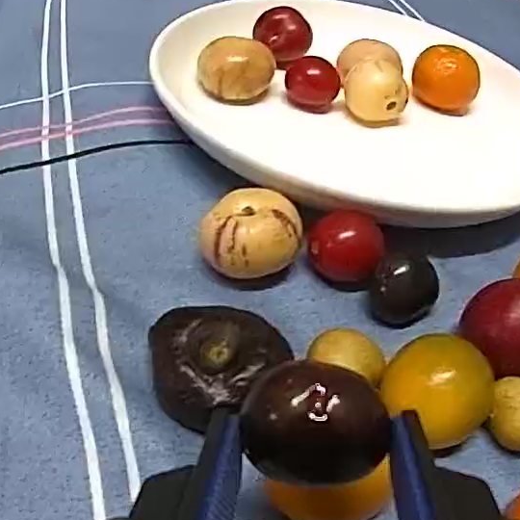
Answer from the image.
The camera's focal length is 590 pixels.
1. To place a cup beside the tan fruit at pixel (251, 234) on the side away from the red fruit at pixel (513, 321), should it go left or right of the tan fruit at pixel (251, 234) in the image?
left
2. Numbering the items starting from the image's right edge, which gets number 1, the large dark purple fruit at pixel (315, 426) or the red fruit at pixel (513, 321)?
the red fruit
3. Poking the white plate at pixel (433, 169) so it moves away from the image's vertical centre line: left or right side?
left
4. Were both items moved onto the same ray from the camera without changing their distances, which would be the occluder, the red fruit at pixel (513, 321) or the large dark purple fruit at pixel (315, 426)?
the large dark purple fruit
